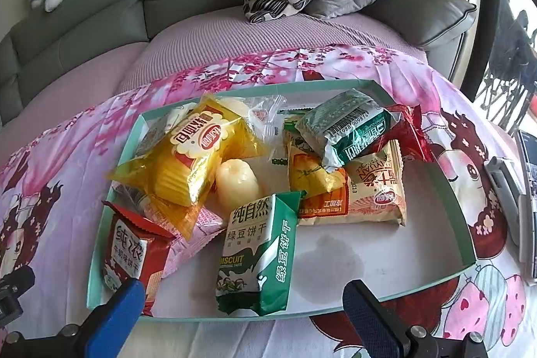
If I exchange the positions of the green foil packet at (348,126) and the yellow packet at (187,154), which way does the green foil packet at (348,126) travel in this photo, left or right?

left

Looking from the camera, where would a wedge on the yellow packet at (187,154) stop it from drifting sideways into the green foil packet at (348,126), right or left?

right

